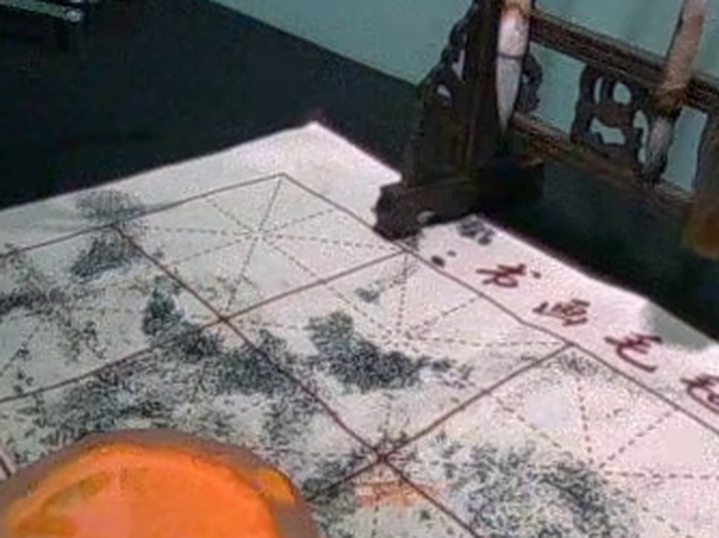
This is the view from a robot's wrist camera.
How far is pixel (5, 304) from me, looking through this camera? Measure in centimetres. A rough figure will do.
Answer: 35 cm
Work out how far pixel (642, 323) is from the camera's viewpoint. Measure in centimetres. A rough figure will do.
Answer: 35 cm
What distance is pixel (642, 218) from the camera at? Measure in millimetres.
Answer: 428 mm
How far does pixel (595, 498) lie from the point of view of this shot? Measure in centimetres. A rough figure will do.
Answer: 27 cm
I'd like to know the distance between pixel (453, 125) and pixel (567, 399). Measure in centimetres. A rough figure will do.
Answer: 15 cm
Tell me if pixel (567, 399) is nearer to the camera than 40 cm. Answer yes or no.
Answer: Yes
